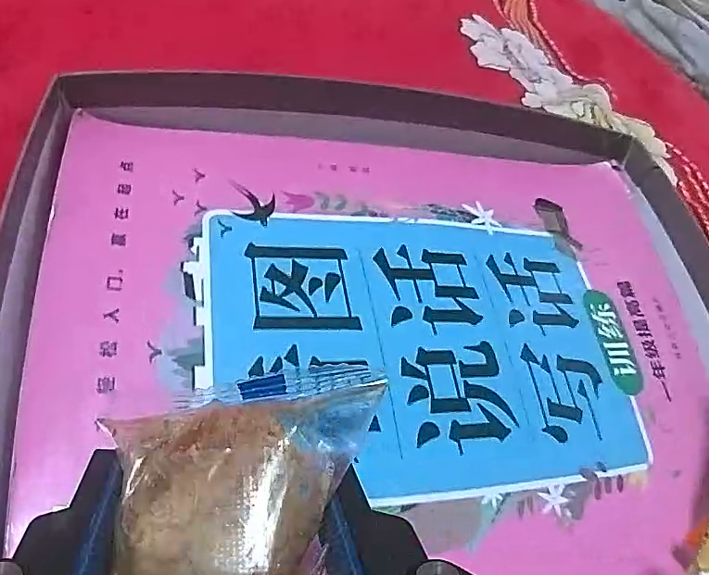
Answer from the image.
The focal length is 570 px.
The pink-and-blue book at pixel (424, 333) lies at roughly 0.20 m from the camera.
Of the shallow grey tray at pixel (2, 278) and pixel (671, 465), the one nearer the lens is the shallow grey tray at pixel (2, 278).
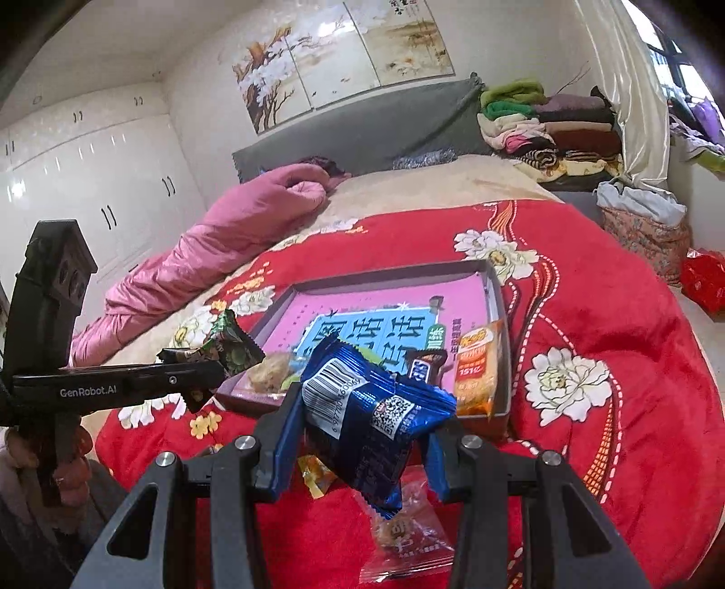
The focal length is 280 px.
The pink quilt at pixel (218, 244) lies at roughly 0.76 m from the camera.
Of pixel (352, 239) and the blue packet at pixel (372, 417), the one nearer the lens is the blue packet at pixel (372, 417).
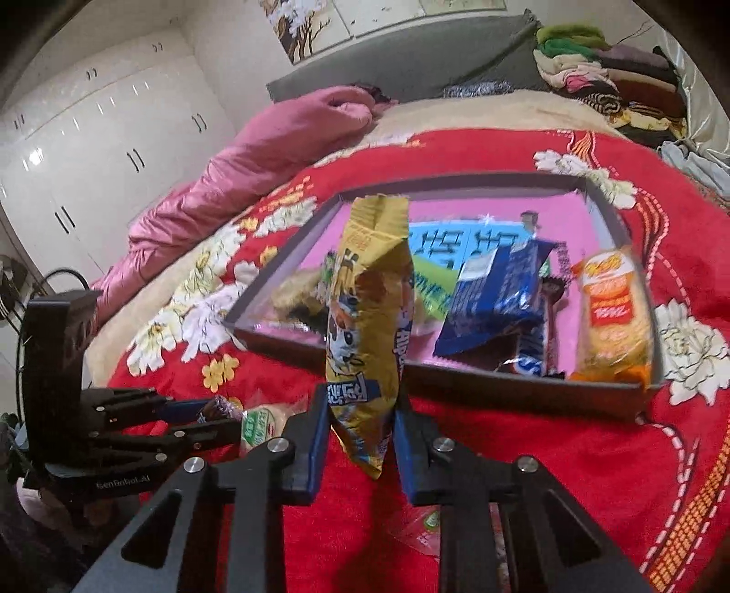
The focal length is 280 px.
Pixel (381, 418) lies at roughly 0.10 m from the camera.
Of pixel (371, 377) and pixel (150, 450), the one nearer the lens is pixel (371, 377).
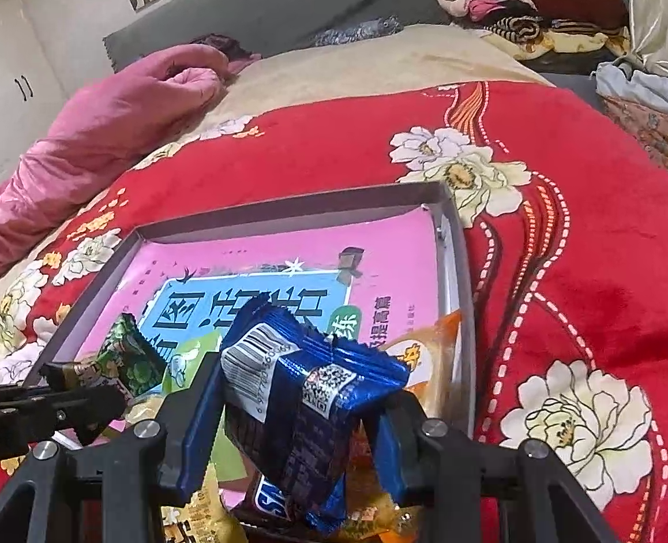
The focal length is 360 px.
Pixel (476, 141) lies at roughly 0.35 m from the camera.
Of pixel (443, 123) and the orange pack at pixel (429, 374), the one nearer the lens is the orange pack at pixel (429, 374).
